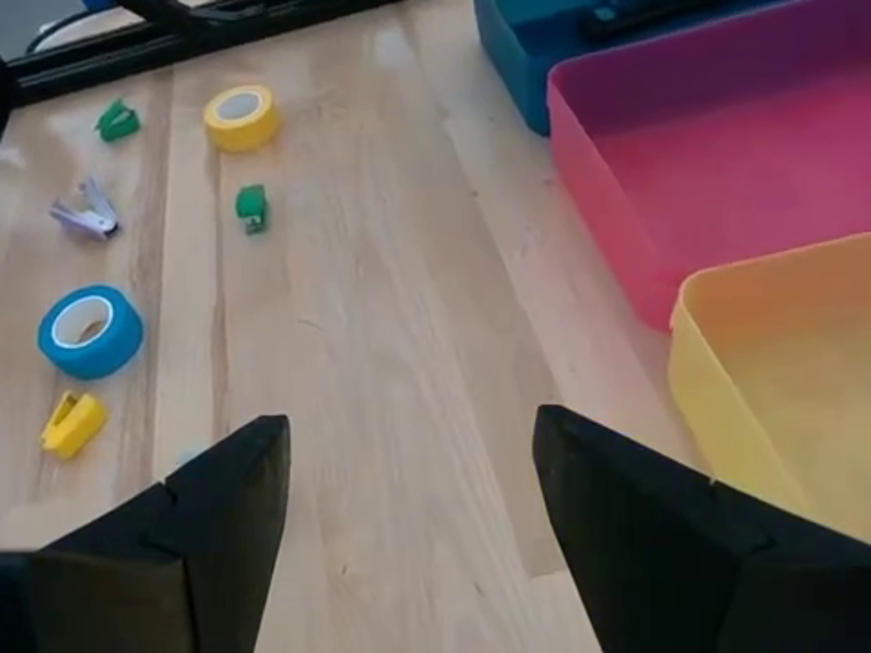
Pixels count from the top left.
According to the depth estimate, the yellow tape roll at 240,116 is 505 millimeters from the camera.
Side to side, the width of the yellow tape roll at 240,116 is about 61 millimeters.
